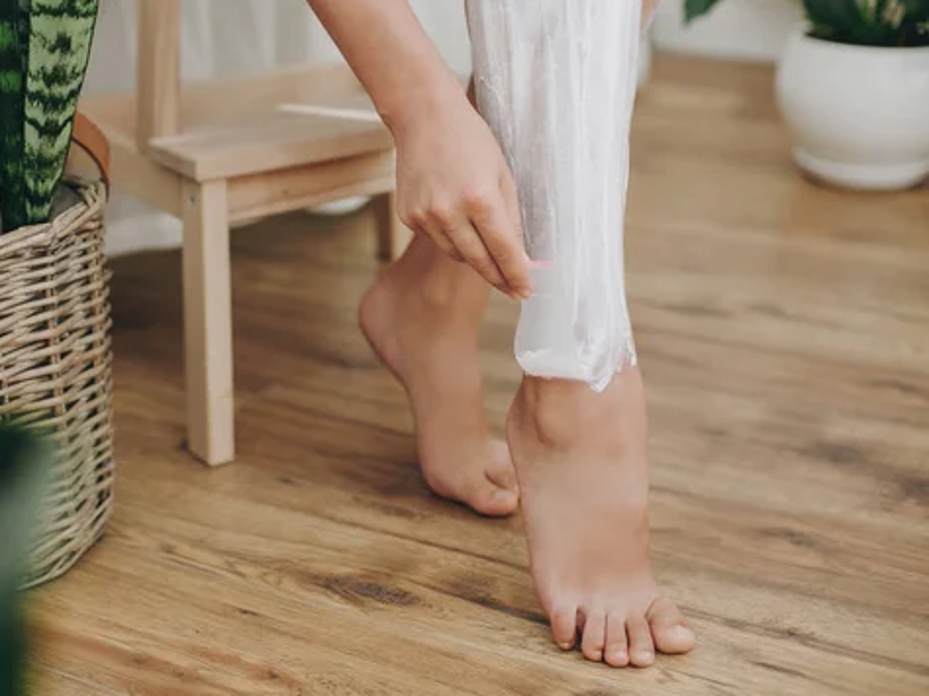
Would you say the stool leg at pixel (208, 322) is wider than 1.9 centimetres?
Yes.
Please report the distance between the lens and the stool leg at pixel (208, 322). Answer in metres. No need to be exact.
1.63 metres.
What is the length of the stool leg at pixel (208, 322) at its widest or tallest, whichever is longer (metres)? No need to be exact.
0.21 metres.
